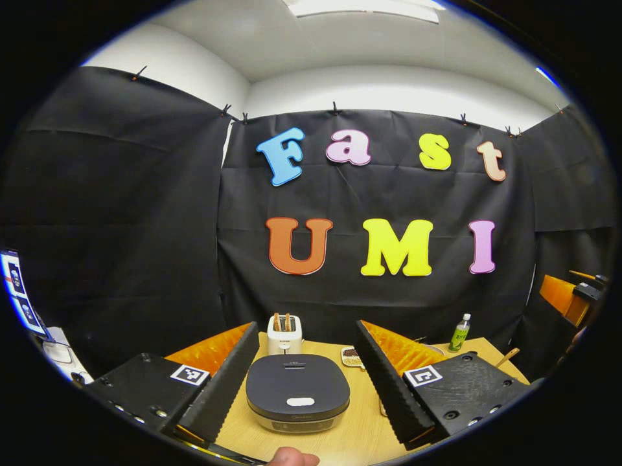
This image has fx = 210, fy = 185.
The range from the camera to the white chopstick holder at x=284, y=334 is 565 mm.
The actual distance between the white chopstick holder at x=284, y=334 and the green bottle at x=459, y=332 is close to 626 mm.
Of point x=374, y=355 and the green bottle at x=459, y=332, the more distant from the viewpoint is the green bottle at x=459, y=332.
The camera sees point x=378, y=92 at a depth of 1254 mm.
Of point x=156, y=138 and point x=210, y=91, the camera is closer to point x=156, y=138.
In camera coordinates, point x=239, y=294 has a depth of 945 mm.
